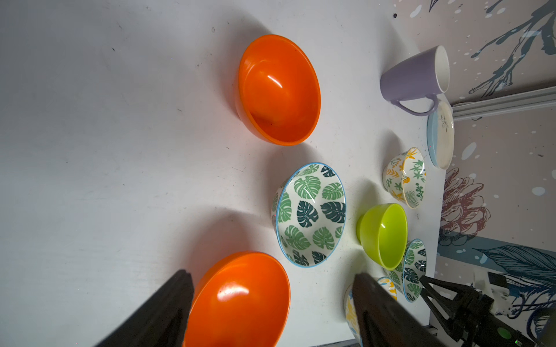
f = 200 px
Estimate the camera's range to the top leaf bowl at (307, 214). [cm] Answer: 28.9
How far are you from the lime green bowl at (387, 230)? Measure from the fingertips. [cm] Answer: 37.3
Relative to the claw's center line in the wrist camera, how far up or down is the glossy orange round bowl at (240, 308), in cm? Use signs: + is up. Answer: -14.9
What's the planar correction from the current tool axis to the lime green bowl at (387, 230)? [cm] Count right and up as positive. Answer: 22.3, -18.8
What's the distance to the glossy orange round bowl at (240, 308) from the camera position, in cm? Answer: 22.6
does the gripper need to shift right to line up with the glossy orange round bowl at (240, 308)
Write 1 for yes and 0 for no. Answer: 0
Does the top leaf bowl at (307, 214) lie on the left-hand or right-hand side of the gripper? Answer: right
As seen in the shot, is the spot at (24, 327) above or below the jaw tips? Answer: below
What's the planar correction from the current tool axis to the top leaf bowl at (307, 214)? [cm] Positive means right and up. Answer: 4.9, -9.9
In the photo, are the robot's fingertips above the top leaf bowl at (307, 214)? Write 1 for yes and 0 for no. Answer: 0
